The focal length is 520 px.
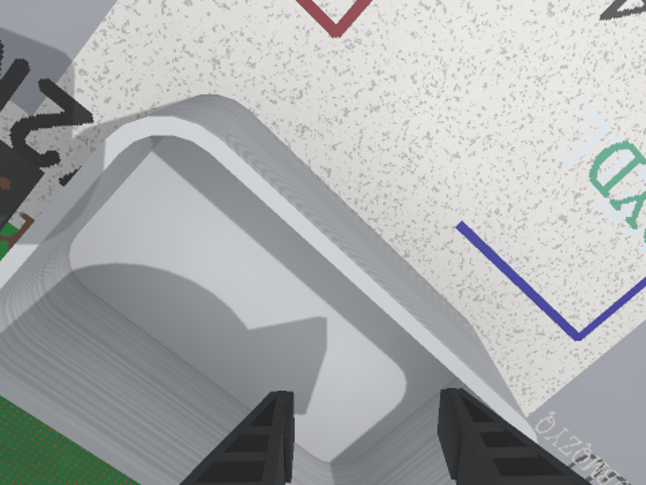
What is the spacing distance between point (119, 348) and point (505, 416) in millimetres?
117

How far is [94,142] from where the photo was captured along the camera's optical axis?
0.530 feet

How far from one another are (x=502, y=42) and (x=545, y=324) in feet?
0.330

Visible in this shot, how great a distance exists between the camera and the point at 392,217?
0.565ft

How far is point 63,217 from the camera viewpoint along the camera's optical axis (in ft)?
0.376

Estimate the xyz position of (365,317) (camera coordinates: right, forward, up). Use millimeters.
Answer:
(15, 182, -26)

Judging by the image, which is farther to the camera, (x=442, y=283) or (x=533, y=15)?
(x=442, y=283)

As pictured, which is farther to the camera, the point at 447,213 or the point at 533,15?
the point at 447,213

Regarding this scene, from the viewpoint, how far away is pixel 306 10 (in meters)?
0.150

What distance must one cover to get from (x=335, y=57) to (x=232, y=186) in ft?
0.166

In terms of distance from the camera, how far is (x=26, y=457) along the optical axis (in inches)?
44.48

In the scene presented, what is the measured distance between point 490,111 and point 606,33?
0.040 metres

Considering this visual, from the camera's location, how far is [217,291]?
0.580 feet

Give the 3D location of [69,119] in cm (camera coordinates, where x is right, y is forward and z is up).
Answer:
(-7.6, 15.9, 3.7)

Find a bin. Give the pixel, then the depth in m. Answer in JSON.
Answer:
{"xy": [222, 311], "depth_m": 0.180}

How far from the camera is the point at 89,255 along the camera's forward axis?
171 mm

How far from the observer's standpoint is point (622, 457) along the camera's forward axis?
0.211 metres
